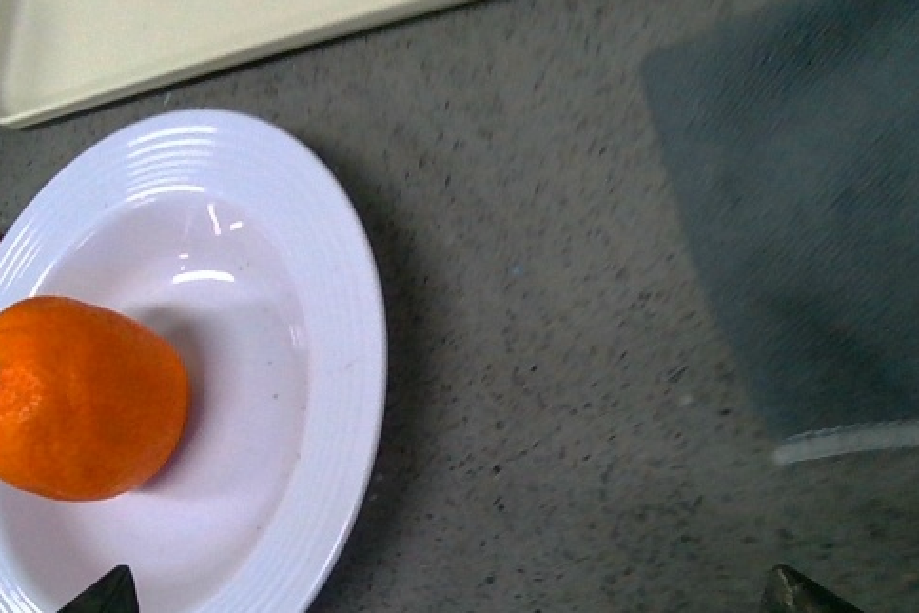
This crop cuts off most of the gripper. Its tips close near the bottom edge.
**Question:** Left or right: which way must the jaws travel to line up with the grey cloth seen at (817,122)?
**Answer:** Right

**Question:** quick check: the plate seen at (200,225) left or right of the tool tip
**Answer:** Left

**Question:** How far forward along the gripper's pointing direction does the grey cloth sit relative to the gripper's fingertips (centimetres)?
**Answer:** 13.1 centimetres

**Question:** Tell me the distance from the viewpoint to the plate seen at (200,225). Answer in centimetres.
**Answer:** 29.0 centimetres

